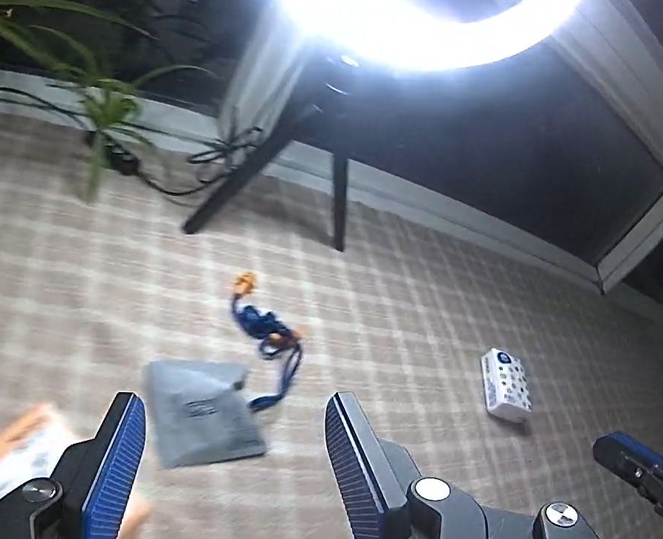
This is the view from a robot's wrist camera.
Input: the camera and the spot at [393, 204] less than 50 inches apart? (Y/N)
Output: Y
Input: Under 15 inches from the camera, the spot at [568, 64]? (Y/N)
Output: N
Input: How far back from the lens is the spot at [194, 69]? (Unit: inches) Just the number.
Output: 18
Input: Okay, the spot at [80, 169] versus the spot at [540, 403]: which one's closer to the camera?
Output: spot at [80, 169]
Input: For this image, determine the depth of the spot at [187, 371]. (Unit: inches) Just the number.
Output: 11
